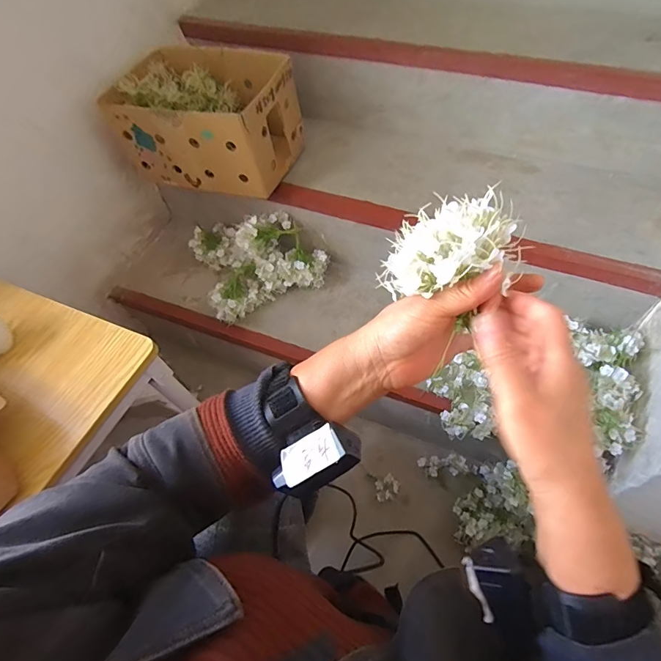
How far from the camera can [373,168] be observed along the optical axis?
898 millimetres

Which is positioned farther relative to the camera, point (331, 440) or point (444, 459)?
point (444, 459)

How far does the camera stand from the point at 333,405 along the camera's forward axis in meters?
0.325

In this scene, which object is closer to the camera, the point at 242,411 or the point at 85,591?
the point at 85,591

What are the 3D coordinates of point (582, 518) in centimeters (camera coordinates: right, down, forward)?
(14.6, 10.9, 22.2)

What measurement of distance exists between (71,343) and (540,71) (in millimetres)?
884

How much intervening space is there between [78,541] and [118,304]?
88.7 centimetres

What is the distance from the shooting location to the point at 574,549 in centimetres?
22.4

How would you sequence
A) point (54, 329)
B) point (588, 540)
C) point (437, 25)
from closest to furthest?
point (588, 540) < point (54, 329) < point (437, 25)

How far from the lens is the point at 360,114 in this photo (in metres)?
0.933

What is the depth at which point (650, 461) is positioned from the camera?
1.723 ft

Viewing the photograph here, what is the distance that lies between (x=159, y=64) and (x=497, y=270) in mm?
893

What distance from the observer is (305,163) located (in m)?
0.925

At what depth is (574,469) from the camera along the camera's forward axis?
225 millimetres

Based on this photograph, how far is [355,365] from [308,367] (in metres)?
0.043

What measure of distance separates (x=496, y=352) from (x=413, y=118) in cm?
78.6

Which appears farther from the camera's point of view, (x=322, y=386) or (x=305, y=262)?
(x=305, y=262)

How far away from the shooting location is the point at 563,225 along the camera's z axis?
724mm

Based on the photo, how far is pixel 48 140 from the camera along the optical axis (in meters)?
0.852

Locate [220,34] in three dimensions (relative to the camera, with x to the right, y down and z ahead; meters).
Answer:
(-0.236, -0.650, 0.950)

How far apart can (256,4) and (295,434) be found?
3.832 feet

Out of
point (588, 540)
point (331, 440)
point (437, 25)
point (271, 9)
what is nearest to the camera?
point (588, 540)

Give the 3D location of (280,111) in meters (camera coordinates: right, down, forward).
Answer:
(-0.093, -0.424, 0.822)
